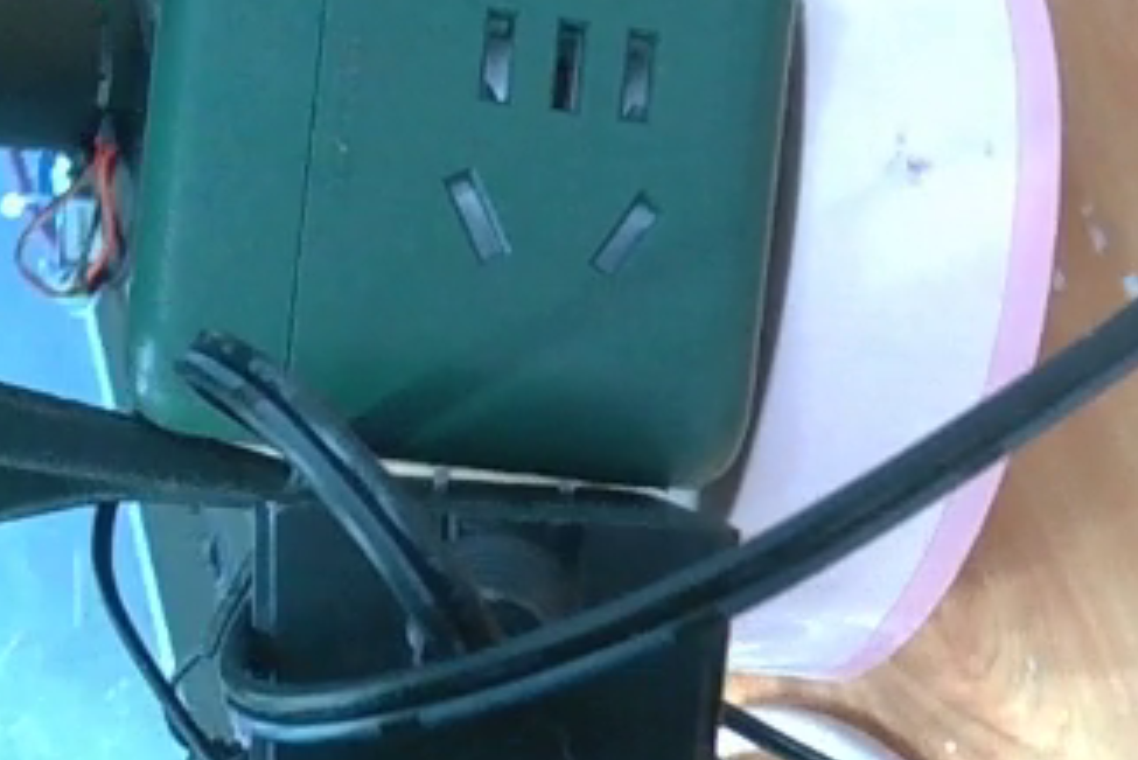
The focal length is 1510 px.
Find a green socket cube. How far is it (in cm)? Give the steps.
Pixel: (456, 190)
Edge pixels: (148, 113), (776, 193)
Span in the image = √((776 − 148)² + (193 − 113)²) = 633 px
Physical span ≈ 5.5 cm
Depth = focal length × physical span / span in the image = 1510 × 5.5 / 633 = 13.1 cm
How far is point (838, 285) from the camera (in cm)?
15.1
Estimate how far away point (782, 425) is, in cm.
15.3
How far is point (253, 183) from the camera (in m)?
0.128
